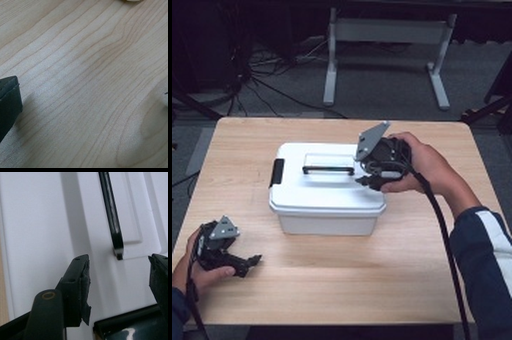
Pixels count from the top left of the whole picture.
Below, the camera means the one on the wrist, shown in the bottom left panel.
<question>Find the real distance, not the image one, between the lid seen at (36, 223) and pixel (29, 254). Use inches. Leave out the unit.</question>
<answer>2.1</answer>
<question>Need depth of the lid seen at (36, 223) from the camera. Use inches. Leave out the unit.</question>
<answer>10.7</answer>
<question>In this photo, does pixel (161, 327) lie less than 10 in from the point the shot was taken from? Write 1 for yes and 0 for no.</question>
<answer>1</answer>
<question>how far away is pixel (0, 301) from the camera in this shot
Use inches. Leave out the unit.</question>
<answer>9.6</answer>
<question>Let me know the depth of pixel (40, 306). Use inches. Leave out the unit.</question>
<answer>2.5</answer>
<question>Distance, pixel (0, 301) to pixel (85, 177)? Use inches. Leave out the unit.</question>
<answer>9.9</answer>
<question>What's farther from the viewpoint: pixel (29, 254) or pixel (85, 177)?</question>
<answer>pixel (85, 177)</answer>
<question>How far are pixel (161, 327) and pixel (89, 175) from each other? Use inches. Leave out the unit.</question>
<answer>11.2</answer>
